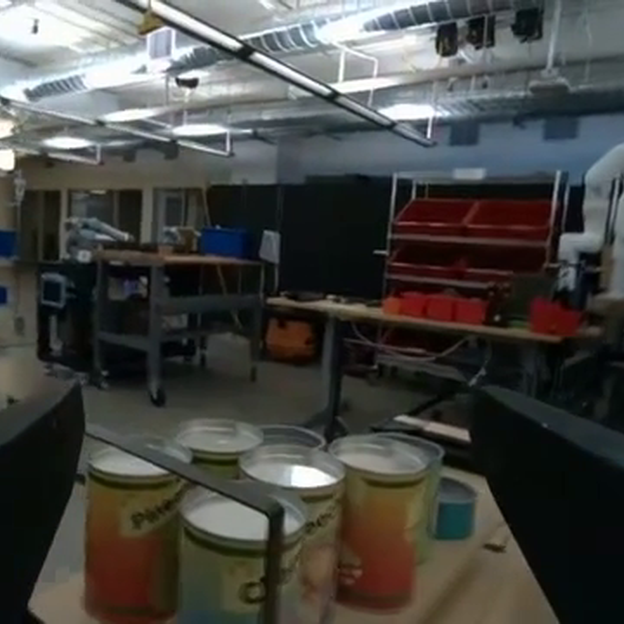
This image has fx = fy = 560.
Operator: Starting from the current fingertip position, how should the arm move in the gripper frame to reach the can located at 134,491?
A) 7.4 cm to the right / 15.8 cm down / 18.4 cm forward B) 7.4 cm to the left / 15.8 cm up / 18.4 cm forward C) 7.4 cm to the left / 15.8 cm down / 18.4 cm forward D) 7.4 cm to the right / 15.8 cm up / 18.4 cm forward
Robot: C
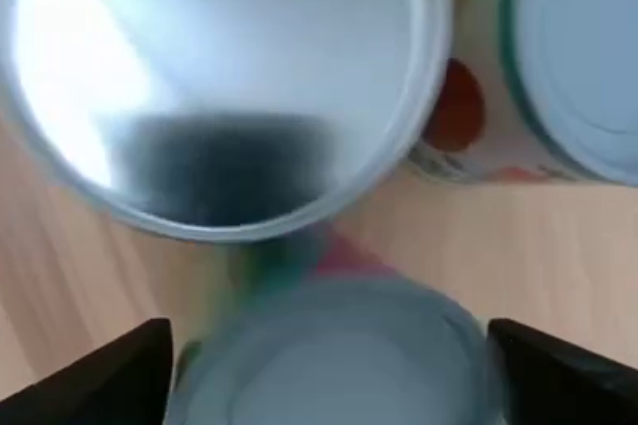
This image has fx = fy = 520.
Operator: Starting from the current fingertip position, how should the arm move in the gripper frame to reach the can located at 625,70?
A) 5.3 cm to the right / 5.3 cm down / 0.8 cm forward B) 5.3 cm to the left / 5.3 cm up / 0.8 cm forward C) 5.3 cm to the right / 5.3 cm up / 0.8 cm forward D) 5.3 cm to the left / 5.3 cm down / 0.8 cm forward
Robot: C
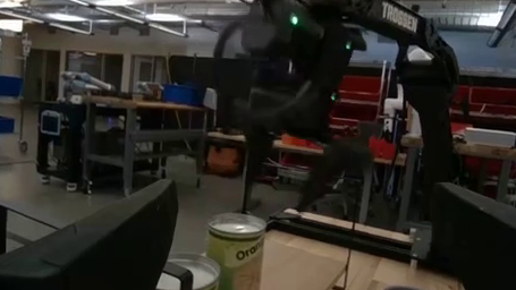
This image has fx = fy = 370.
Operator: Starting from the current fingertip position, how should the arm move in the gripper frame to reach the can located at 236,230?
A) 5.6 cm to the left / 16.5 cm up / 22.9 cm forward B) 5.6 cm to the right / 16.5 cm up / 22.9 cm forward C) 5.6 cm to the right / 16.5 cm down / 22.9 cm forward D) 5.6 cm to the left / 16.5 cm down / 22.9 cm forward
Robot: D
